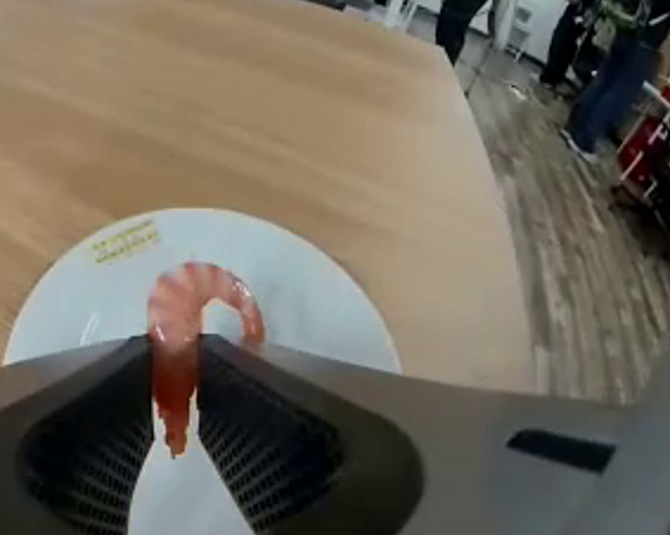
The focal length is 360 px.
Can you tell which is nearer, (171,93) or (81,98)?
(81,98)

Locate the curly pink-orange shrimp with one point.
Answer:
(183, 332)

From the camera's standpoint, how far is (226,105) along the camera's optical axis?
25.2 cm

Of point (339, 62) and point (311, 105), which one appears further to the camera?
point (339, 62)

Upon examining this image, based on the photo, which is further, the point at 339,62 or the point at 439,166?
the point at 339,62

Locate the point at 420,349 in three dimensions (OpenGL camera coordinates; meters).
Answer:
(0.043, -0.040, -0.195)

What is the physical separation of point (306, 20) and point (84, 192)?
453 mm

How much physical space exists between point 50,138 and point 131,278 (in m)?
0.121

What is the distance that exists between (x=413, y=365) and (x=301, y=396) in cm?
12.1

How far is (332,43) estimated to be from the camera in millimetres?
418

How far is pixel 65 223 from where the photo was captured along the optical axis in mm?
143

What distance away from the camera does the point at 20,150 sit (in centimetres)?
14.9

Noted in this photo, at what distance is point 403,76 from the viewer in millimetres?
419

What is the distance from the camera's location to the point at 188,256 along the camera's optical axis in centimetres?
15.8

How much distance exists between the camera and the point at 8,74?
0.172 meters

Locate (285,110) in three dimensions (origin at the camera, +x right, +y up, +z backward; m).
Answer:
(-0.034, 0.127, -0.278)

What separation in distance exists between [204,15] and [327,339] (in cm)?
41.8

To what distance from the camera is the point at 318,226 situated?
0.215m
